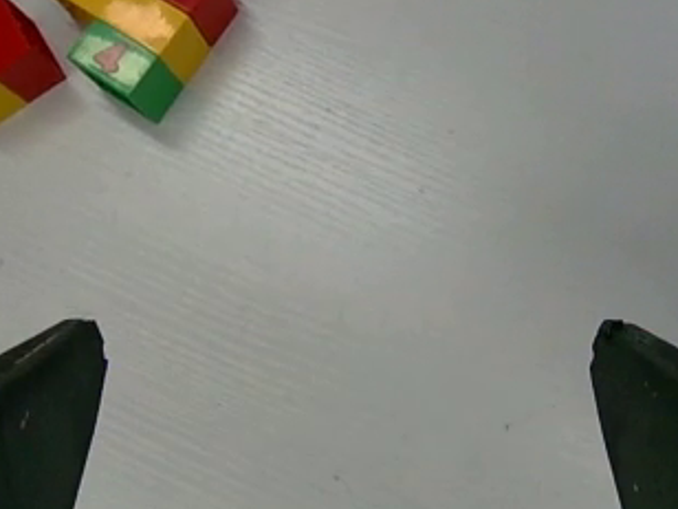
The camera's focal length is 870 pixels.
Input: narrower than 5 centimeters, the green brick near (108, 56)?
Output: Yes.
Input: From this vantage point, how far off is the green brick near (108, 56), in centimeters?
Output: Approx. 32.0 centimeters.
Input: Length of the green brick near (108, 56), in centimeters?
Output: Approx. 4.1 centimeters.
